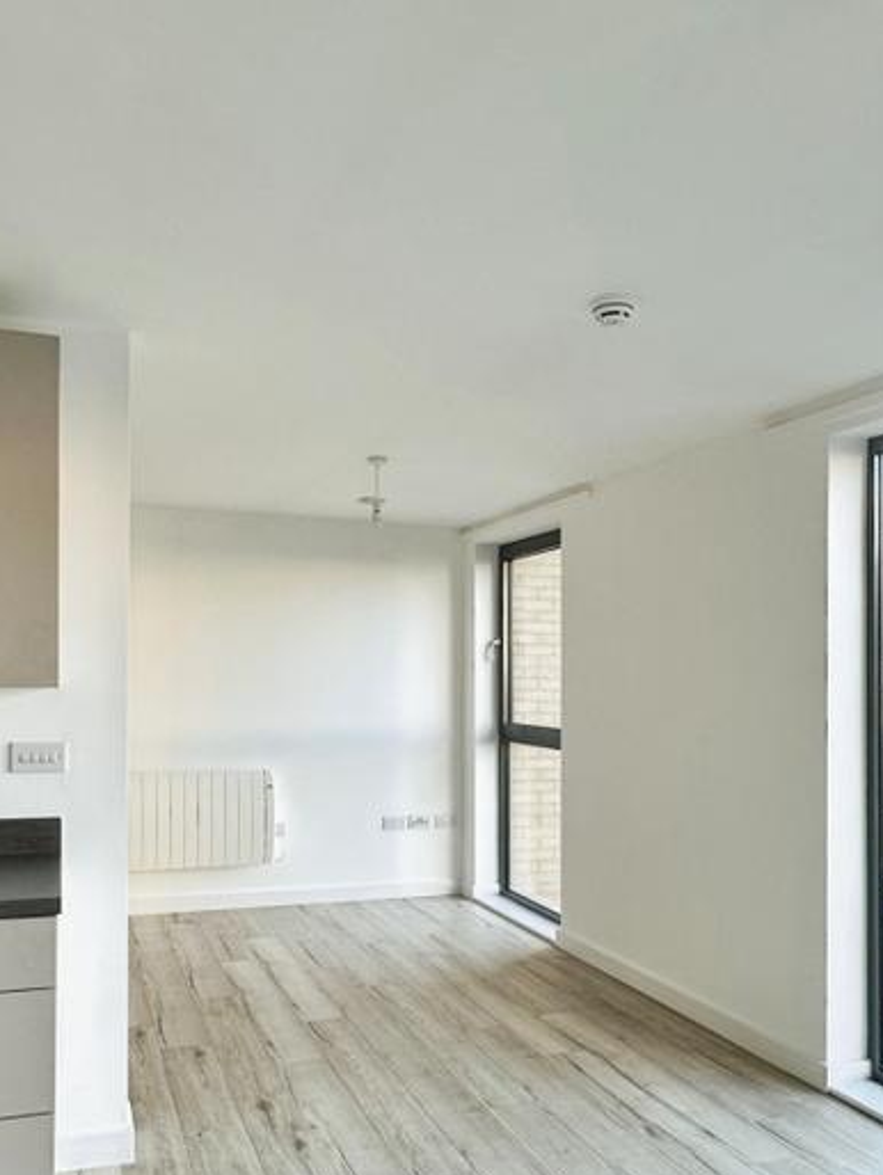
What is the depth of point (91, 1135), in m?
2.775
